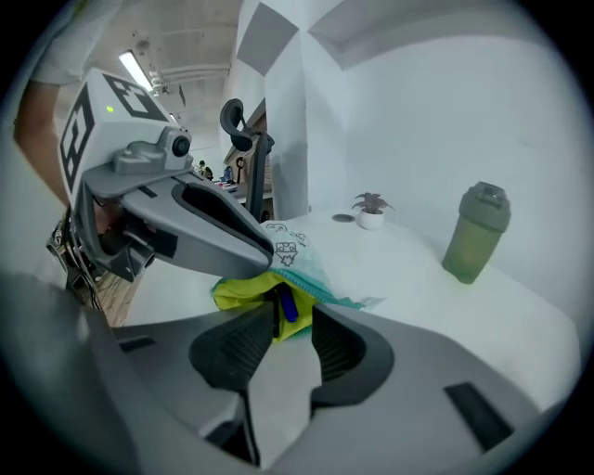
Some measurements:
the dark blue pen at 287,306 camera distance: 12.1 centimeters
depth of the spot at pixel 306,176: 49.2 centimeters
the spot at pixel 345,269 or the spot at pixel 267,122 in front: the spot at pixel 345,269
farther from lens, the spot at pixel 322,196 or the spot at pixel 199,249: the spot at pixel 322,196
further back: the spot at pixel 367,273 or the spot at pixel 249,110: the spot at pixel 249,110
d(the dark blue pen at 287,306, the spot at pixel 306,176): 46.6 centimeters
